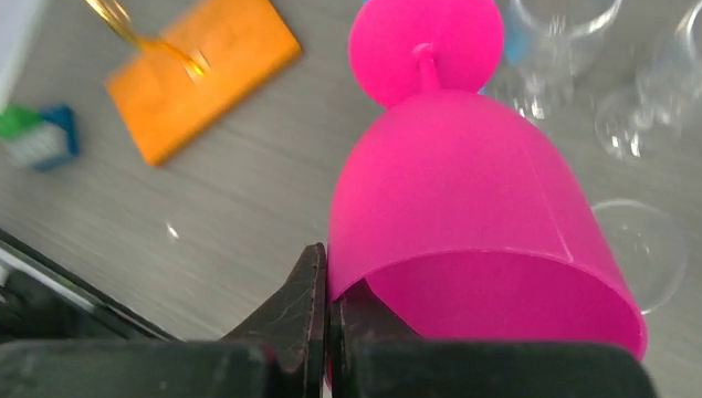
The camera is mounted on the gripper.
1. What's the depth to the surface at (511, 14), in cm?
Maybe 29.5 centimetres.
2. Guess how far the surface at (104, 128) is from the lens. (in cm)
Around 57.6 centimetres.
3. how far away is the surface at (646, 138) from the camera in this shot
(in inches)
16.6 inches, roughly.
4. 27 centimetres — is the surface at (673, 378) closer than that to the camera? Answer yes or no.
No.
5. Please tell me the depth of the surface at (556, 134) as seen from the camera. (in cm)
Maybe 44.1 centimetres.
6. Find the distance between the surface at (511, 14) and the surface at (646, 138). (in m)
Approximately 0.211 metres.
